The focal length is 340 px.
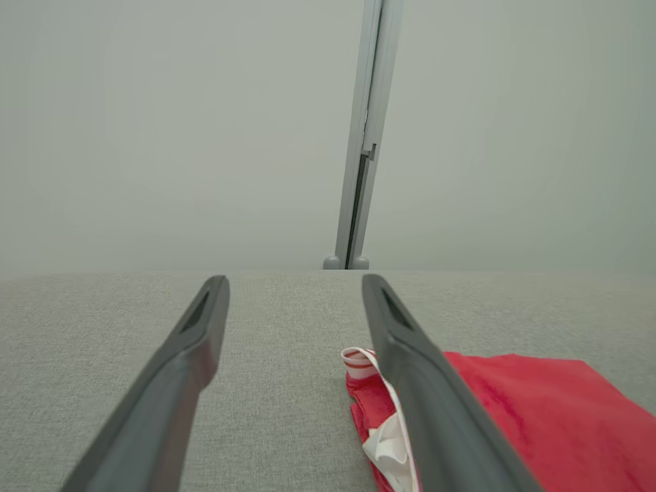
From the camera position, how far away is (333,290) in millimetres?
407

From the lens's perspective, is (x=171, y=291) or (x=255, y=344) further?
(x=171, y=291)

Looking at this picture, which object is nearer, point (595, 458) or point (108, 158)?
point (595, 458)

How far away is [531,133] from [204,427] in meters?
0.862

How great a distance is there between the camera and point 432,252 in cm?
83.8

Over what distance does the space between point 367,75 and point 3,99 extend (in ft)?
2.213

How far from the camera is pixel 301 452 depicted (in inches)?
8.07

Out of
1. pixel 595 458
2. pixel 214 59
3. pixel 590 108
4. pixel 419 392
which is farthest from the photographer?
pixel 590 108

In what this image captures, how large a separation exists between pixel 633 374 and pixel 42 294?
62.4 cm

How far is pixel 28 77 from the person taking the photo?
53.9cm

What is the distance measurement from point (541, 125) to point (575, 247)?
14.01 inches

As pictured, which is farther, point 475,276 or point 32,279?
point 475,276

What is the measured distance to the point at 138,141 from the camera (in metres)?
0.618

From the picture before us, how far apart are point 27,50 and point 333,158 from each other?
58.1 cm

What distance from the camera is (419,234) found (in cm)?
81.2

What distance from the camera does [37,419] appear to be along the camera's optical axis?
20.3 cm

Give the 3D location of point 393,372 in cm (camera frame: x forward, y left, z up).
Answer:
(8.1, -1.6, -3.1)

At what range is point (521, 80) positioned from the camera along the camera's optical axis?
72.8 centimetres

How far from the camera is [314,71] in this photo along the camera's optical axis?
25.45 inches

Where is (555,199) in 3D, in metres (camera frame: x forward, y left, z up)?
(0.848, -0.557, 0.114)

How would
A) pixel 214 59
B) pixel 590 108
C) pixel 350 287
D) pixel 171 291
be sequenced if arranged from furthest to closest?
pixel 590 108 → pixel 214 59 → pixel 350 287 → pixel 171 291

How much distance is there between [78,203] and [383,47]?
0.681 m

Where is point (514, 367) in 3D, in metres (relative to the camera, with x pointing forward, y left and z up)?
(0.261, -0.144, -0.094)
